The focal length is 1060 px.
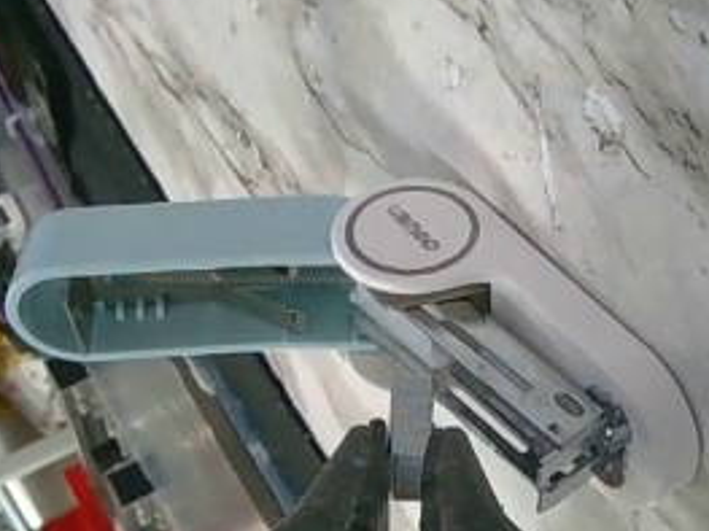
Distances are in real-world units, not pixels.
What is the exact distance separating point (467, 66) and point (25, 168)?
0.589m

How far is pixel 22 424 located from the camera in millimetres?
2296

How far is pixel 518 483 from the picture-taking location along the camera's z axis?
0.662 feet

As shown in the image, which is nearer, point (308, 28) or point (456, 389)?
point (456, 389)

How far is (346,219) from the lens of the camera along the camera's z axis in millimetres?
170

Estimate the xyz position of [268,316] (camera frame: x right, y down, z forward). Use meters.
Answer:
(-0.014, 0.009, 0.178)

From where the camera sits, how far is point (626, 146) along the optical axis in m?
0.132

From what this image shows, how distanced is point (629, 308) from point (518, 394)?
20mm

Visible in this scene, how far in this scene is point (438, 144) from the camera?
0.584 ft

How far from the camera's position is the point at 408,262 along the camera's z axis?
0.162 meters

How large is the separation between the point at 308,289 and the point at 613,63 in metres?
0.069

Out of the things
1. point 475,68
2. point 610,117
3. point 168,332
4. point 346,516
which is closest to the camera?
point 346,516

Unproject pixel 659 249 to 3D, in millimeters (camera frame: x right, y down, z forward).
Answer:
(40, -2, 135)

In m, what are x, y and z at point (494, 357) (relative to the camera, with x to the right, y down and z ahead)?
(0.021, 0.014, 0.155)

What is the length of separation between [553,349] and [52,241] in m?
0.082

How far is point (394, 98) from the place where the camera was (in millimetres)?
186

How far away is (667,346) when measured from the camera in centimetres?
14.2

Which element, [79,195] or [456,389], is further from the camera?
[79,195]

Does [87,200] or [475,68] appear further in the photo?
[87,200]

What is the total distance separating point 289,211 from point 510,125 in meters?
0.042

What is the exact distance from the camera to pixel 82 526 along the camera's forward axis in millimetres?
1142

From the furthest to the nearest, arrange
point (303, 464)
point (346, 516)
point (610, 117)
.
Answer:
point (303, 464)
point (610, 117)
point (346, 516)

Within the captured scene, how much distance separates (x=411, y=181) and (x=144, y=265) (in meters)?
0.045
